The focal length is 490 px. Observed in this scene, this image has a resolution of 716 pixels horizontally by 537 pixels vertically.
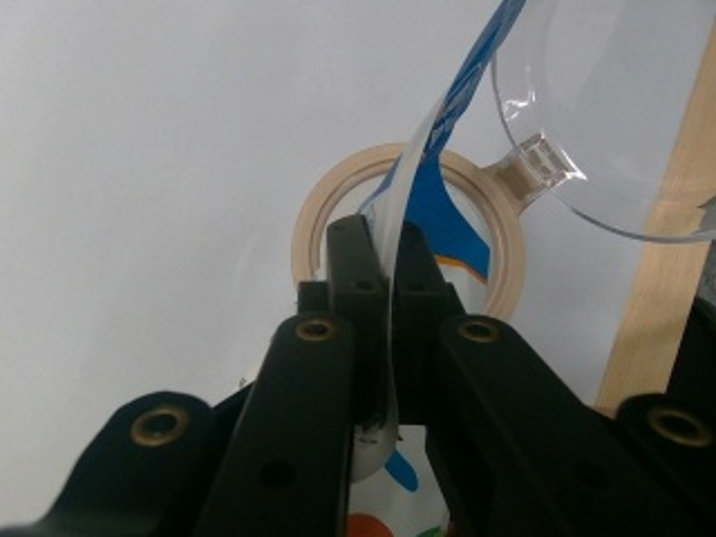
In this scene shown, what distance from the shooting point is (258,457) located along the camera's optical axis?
0.054 meters

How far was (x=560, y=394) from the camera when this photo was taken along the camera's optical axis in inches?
2.54

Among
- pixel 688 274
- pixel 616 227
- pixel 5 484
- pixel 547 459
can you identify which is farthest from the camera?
pixel 688 274

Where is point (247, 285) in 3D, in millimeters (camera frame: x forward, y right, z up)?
(252, -58, -9)

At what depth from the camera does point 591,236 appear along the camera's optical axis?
265 millimetres

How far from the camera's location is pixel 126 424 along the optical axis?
0.060 meters

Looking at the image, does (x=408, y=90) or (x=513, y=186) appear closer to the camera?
(x=513, y=186)

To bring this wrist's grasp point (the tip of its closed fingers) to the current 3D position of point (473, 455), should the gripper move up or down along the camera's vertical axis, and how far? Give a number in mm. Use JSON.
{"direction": "down", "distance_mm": 25}

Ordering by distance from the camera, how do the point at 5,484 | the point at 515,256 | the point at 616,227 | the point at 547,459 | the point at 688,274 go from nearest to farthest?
the point at 547,459, the point at 616,227, the point at 515,256, the point at 5,484, the point at 688,274

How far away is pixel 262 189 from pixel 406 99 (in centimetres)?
9.3

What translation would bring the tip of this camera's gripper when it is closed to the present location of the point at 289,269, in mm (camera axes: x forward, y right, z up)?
(142, -41, 1)

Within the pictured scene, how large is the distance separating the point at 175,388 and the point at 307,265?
12.9 cm

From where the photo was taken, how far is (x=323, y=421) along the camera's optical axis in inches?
2.33

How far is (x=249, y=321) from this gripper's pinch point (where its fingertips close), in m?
0.153

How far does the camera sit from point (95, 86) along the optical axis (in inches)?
10.28

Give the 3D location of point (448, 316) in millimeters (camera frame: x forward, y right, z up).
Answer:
(86, 16, -8)

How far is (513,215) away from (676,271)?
0.546 feet

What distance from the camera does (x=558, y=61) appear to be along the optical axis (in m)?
0.274

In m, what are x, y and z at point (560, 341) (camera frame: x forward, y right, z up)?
(0.257, 0.105, -0.038)

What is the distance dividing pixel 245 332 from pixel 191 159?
97 mm

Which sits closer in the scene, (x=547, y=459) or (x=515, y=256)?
(x=547, y=459)

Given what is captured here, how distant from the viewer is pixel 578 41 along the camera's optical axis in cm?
27.6

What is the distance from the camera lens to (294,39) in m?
0.270

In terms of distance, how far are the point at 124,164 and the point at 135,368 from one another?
0.109m

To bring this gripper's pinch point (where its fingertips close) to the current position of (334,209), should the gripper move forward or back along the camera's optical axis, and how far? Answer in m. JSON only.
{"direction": "forward", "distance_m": 0.056}

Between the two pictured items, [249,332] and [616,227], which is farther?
[249,332]

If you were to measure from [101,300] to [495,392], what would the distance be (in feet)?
0.780
